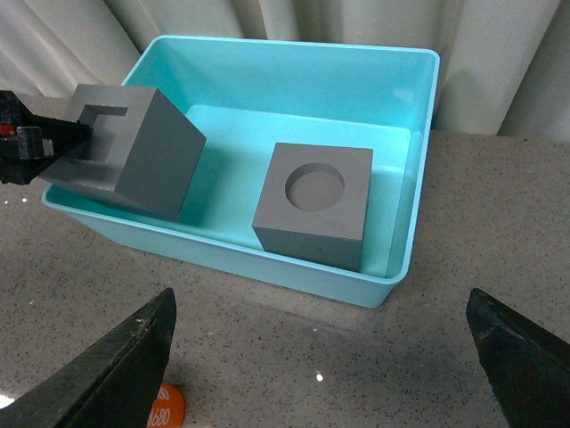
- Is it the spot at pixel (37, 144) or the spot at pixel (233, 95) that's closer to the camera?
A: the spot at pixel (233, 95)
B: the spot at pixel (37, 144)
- B: the spot at pixel (37, 144)
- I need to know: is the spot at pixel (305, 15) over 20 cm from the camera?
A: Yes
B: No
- A: Yes
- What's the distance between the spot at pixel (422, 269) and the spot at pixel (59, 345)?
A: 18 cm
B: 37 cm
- B: 37 cm
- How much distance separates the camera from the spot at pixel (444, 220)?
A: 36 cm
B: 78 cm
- A: 36 cm
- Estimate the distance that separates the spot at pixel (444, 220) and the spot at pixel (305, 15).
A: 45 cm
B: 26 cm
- B: 26 cm
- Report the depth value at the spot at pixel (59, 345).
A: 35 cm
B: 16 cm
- A: 35 cm
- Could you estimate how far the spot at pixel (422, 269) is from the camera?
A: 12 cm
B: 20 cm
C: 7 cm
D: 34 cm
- D: 34 cm
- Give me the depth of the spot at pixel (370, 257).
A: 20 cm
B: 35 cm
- B: 35 cm
